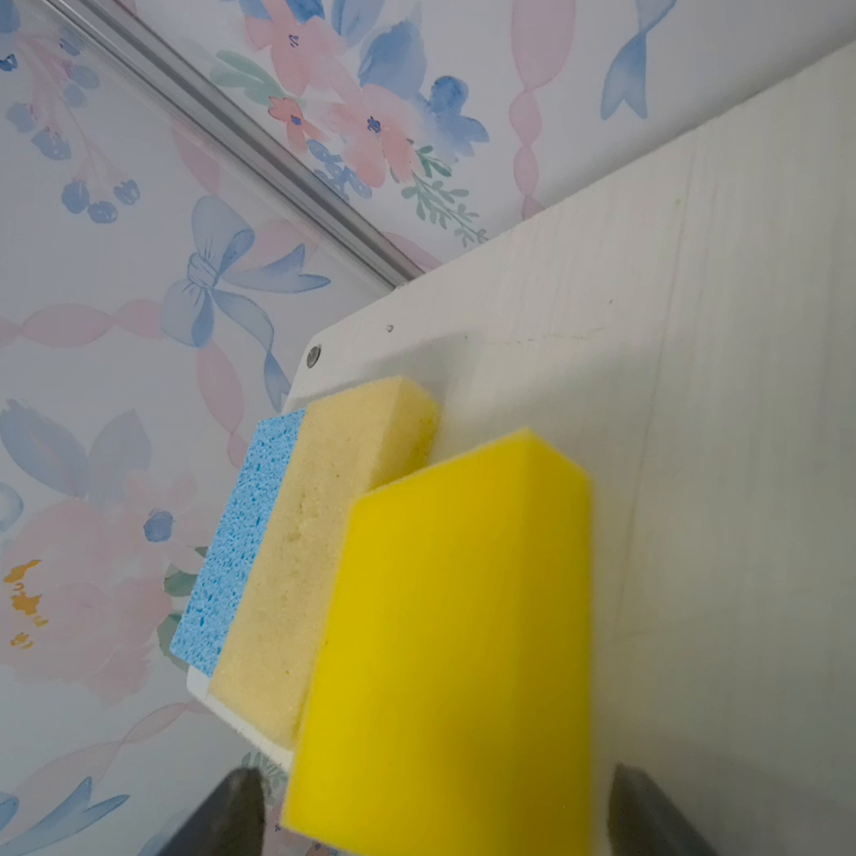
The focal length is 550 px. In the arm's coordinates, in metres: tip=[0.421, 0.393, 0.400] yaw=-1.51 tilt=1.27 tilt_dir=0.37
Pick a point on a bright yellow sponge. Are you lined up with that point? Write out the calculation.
Bright yellow sponge: at (456, 658)
Where the gripper would land, going straight down: (468, 807)
Offset right in the image: about 0.001 m
Offset up in the image: about 0.025 m
Image right, in the arm's axes = (cos(yaw), sin(yaw)) = (cos(-1.51), sin(-1.51)) = (0.061, -0.998)
Image up, in the arm's axes = (-sin(yaw), cos(yaw)) = (0.998, 0.061)
Move = offset right * image right + offset up * image up = 0.001 * (0.061, -0.998) + 0.025 * (0.998, 0.061) = (0.025, 0.001) m
New position = tip + move = (0.421, 0.393) + (0.025, 0.001) = (0.446, 0.394) m
Length of the move = sqrt(0.025^2 + 0.001^2) = 0.025 m
Lined up (within 0.02 m)? 0.025 >= 0.02, so no
